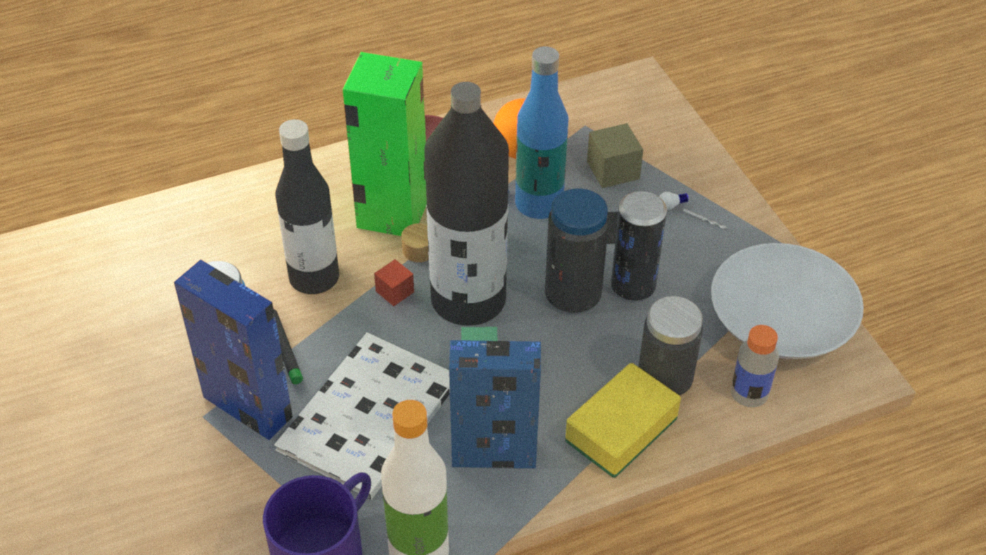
> From the sponge @ [622, 420], how far is the bottle @ [756, 367], in m? Answer in a sentence.
My estimate is 0.15 m.
> The bottle @ [756, 367] is how far from the camera, in m? Tell me briefly.
Estimated at 1.42 m.
> What's the distance to point [248, 165] from the camera position, in m? Tell me briefly.
Somewhere near 2.64 m.
> Who's farther from the camera here, point [254, 75] or the sponge @ [622, 420]? Tell me briefly.
Farther: point [254, 75]
> Which object has the greater depth, the jar @ [672, 342] or point [331, 134]? Answer in a sentence.
My answer is point [331, 134].
> How far from the camera would you say point [565, 269] is, in m? Tell me briefly.
Close to 1.50 m.
> how far between the jar @ [672, 342] and point [565, 269]
(in m) Tell me briefly.
Roughly 0.16 m in a straight line.
